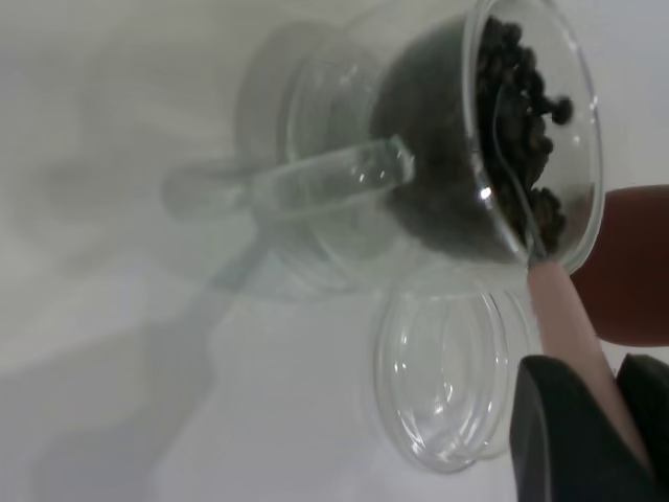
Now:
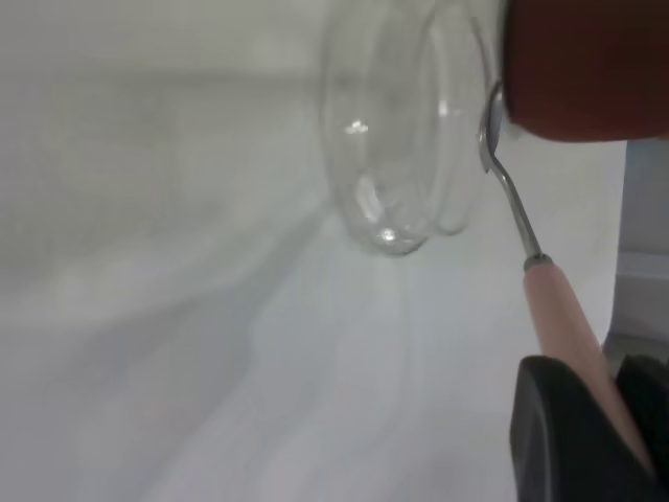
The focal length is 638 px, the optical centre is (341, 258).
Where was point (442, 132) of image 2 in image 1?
[502, 354]
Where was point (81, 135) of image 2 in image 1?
[199, 424]
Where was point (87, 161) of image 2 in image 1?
[202, 440]
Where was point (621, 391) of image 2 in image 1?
on the gripper
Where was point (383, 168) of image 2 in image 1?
[439, 397]
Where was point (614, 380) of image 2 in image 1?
on the gripper
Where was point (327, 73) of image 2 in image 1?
[381, 338]
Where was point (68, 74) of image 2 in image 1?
[192, 389]
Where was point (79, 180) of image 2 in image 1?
[197, 453]
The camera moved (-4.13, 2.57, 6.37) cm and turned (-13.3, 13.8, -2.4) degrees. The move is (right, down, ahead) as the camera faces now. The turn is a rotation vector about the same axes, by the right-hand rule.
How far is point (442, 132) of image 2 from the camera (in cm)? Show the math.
Same point in image 1: (502, 354)
Lens distortion: small
Without the rotation = (502, 354) rotated by (13.3, -13.8, 2.4) degrees = (343, 207)
Disparity in x = 343 - 442 = -99 px
Pixels from centre = 343 - 341 = 2 px
Depth = (focal length * move right - pixels from centre * move ahead) / disparity = (638 * (-4.13) - 2 * 6.37) / (-99) = (-2634.94 - 12.74) / (-99) = -2647.68 / (-99) = 26.7 cm
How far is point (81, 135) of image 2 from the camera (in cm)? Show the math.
Same point in image 1: (199, 424)
Lens distortion: small
Without the rotation = (199, 424) rotated by (13.3, -13.8, 2.4) degrees = (28, 270)
Disparity in y = 270 - 135 = 135 px
Pixels from centre = 270 - 258 = 12 px
Depth = (focal length * move down - pixels from centre * move ahead) / disparity = (638 * 2.57 - 12 * 6.37) / 135 = (1639.66 - 76.44) / 135 = 1563.22 / 135 = 11.6 cm
